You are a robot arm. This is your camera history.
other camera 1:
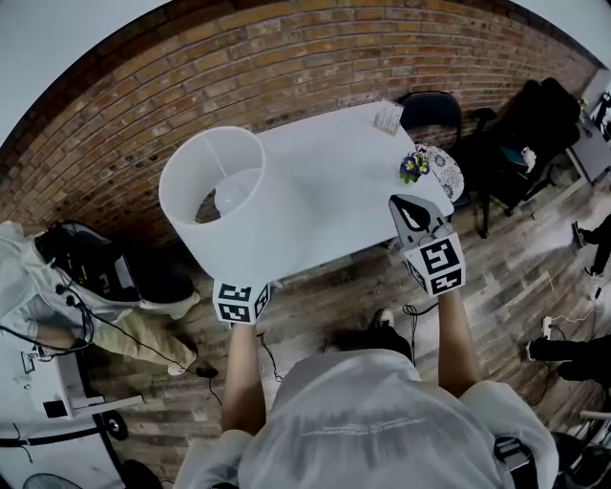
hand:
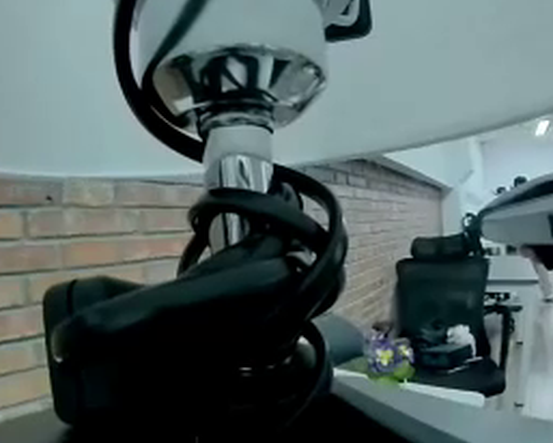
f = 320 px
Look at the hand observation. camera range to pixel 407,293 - 1.76 m
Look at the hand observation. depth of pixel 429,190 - 2.82 m
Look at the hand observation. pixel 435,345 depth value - 1.46 m
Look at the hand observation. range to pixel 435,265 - 1.76 m
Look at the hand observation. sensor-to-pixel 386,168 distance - 1.92 m
